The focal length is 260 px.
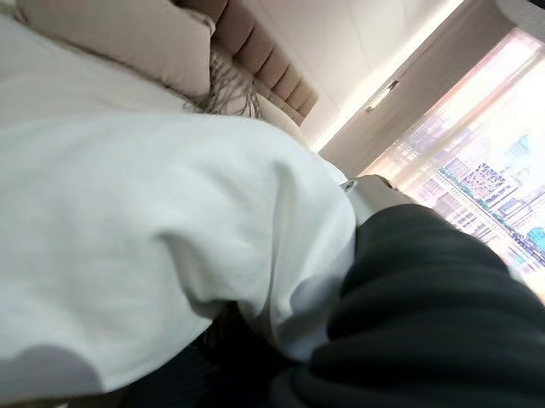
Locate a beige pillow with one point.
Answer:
(118, 42)

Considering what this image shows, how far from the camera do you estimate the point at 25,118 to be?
38.4 cm

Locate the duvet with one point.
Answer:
(153, 222)
